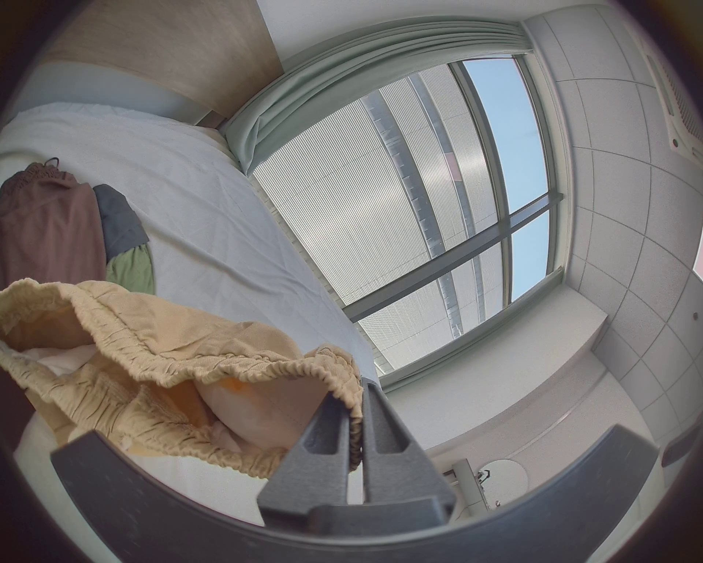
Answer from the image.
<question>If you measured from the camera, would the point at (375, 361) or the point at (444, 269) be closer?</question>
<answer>The point at (444, 269).</answer>
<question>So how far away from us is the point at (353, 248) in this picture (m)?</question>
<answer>1.35 m.</answer>
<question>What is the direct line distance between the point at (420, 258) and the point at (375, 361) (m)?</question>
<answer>1.12 m.</answer>
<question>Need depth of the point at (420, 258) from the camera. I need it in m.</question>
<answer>1.50 m.</answer>
